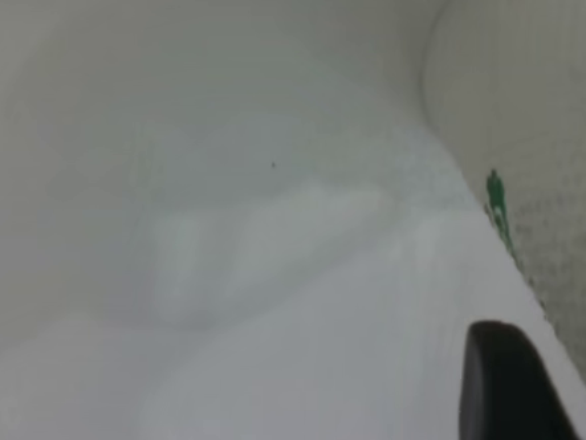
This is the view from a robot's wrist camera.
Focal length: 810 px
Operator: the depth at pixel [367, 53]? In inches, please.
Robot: I'd say 7.8 in.
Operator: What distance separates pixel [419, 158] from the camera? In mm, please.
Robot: Somewhere near 217 mm.
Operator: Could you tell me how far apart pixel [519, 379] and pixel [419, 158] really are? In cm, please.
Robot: approx 11.7 cm
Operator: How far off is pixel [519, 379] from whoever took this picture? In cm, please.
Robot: Around 10.6 cm.
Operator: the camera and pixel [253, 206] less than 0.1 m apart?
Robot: no
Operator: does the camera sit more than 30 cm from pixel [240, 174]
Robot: no
